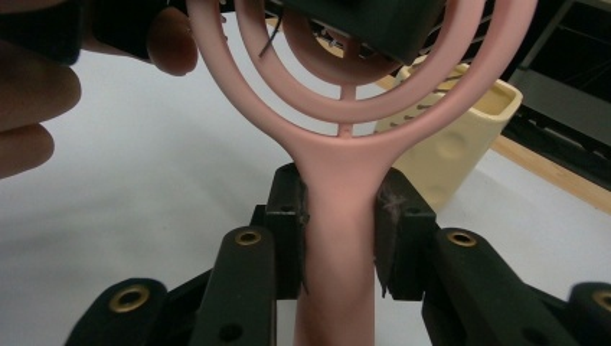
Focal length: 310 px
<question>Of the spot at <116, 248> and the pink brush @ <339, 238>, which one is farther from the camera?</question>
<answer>the spot at <116, 248></answer>
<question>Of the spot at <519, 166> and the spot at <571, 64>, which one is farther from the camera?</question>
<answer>the spot at <571, 64></answer>
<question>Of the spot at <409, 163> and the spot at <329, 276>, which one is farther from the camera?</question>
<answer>the spot at <409, 163></answer>
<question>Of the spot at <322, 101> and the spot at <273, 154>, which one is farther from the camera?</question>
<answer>the spot at <273, 154></answer>
